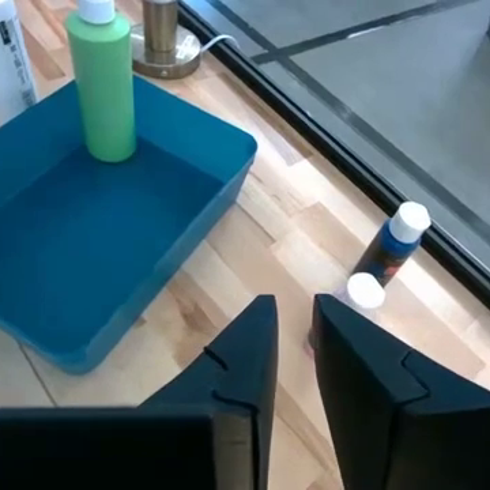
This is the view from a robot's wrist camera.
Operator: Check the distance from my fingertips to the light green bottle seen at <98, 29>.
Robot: ~0.33 metres
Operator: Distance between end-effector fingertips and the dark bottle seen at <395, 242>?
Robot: ~0.27 metres
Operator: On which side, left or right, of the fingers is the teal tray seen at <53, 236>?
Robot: left
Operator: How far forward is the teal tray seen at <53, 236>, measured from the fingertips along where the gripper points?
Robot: ~0.27 metres
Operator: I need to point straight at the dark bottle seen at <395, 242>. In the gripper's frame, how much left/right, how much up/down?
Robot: right by 0.10 metres, down by 0.07 metres
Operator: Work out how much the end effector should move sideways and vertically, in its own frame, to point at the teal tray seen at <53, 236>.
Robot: left by 0.20 metres, down by 0.08 metres
